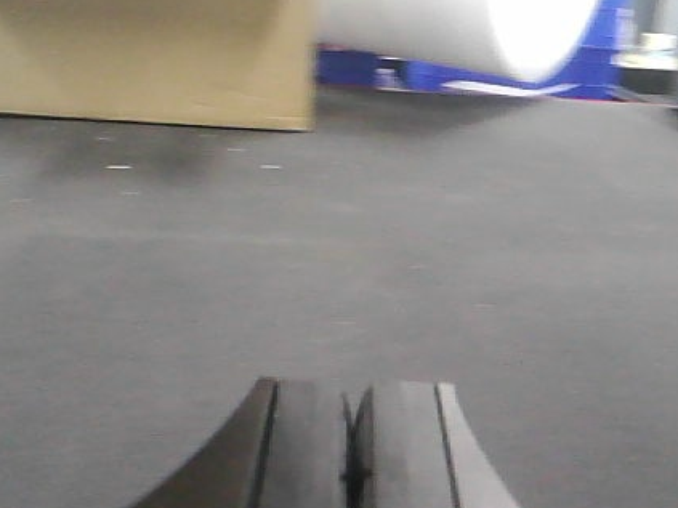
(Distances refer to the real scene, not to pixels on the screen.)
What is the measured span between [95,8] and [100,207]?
1.063 ft

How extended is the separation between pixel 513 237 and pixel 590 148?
0.396 meters

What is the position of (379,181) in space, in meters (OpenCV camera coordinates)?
(0.039, -0.071, 0.778)

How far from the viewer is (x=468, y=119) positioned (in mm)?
1107

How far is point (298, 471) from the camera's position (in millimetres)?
93

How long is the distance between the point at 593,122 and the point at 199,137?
0.587 meters

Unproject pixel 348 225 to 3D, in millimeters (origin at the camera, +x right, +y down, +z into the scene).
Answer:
(8, -24, 648)

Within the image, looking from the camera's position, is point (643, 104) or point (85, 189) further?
point (643, 104)

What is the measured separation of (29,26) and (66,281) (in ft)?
1.505

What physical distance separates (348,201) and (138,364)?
1.089 feet

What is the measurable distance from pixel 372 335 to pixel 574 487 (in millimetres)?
155

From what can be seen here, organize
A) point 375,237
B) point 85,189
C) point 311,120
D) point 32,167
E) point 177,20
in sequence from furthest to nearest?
point 311,120, point 177,20, point 32,167, point 85,189, point 375,237

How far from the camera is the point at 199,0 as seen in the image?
885 millimetres

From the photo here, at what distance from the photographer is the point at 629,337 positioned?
492 millimetres

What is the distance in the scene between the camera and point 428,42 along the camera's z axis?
110.8cm

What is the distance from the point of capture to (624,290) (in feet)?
1.850

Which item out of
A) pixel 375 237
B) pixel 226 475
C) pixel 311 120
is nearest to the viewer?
pixel 226 475

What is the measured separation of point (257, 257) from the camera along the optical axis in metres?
0.563

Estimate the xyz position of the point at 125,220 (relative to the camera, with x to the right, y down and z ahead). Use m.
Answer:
(-0.164, -0.026, 0.612)

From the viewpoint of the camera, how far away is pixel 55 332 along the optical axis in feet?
1.436

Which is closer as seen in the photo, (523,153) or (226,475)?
(226,475)

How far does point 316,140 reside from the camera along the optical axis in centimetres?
91.9

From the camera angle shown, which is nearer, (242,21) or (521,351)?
(521,351)
